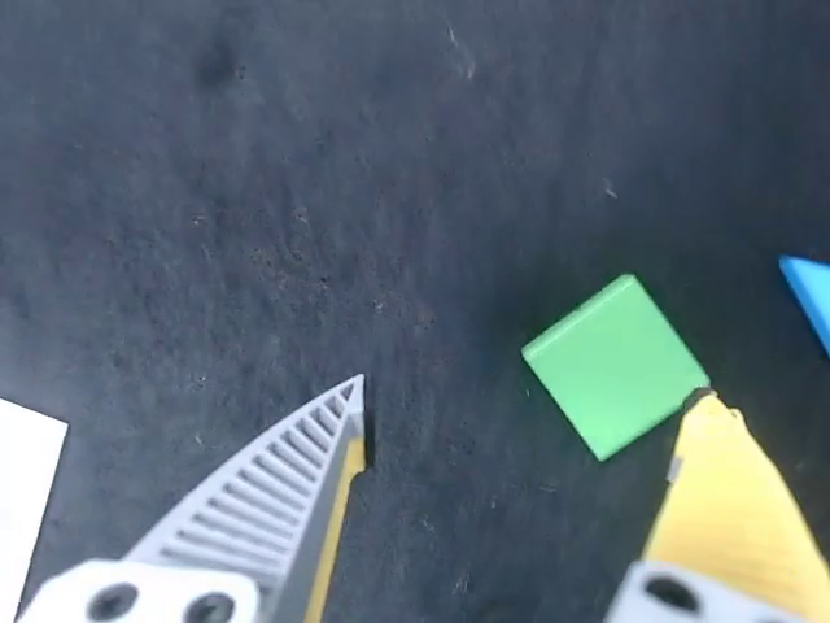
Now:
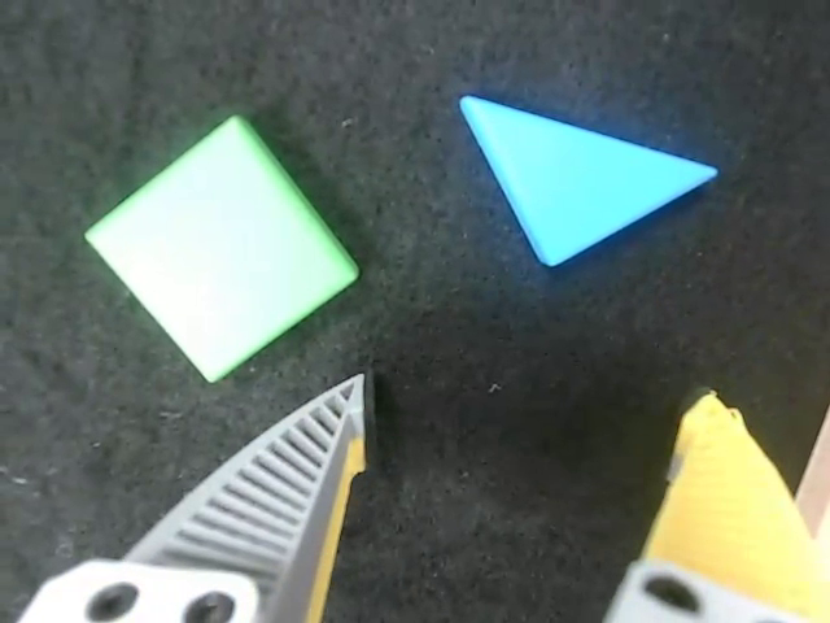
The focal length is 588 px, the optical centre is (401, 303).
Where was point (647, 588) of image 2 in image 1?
on the gripper
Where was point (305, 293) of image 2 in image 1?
[676, 395]
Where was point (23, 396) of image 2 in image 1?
[441, 469]
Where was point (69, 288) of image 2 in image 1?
[483, 390]
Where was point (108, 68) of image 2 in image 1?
[527, 240]
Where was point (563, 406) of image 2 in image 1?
out of view
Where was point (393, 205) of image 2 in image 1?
[727, 329]
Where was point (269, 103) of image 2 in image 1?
[638, 260]
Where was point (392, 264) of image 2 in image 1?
[724, 372]
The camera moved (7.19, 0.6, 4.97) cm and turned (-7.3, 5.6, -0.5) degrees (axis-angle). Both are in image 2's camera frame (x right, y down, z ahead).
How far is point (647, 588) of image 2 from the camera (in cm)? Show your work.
In image 1: it moves with the camera, so can't triangulate
Depth ≈ 6.7 cm
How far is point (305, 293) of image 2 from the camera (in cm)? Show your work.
In image 1: (676, 395)
Lens distortion: small
Without the rotation = (676, 395) rotated by (7.3, -5.6, 0.5) degrees = (606, 319)
Disparity in x = 606 - 305 = 301 px
Pixels from centre = 606 - 401 = 205 px
Depth = (focal length * move right - pixels from centre * move ahead) / disparity = (588 * 7.19 - 205 * 4.97) / 301 = (4227.72 - 1018.85) / 301 = 3208.87 / 301 = 10.7 cm
